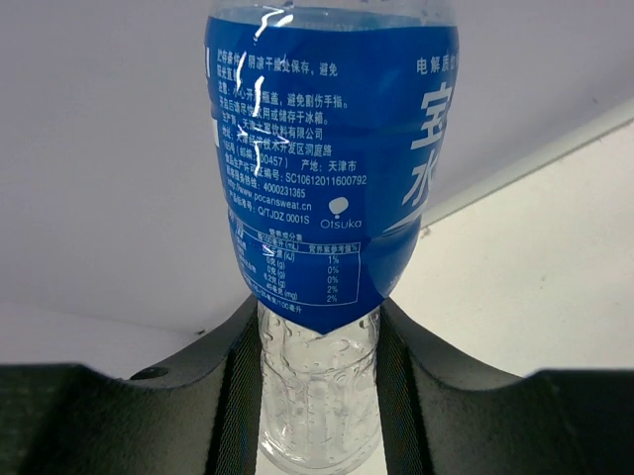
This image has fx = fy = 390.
Would point column 360, row 180 be more than 5 inches from the camera in this shot? (Y/N)
N
Point column 121, row 213 — depth? Round it.
19 inches
From where this photo was taken, how far away is point column 52, row 360? Round it.
30 inches
